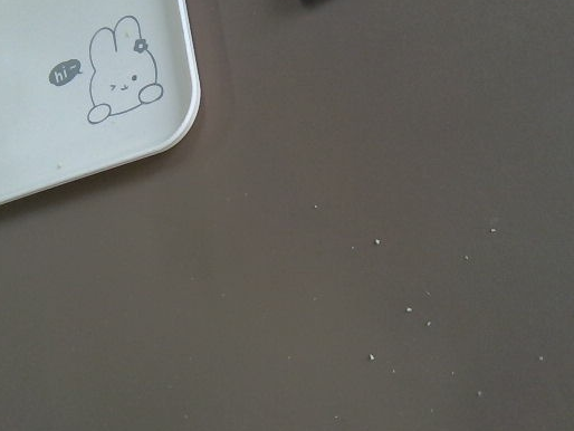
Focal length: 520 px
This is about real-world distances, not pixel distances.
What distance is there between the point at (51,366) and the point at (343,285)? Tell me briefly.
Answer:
approx 20.8 cm
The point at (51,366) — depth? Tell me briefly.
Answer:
Depth: 33.8 cm.
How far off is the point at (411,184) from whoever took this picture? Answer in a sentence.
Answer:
It's 26.4 cm away.
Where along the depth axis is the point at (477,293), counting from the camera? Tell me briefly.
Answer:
Approximately 24.9 cm.
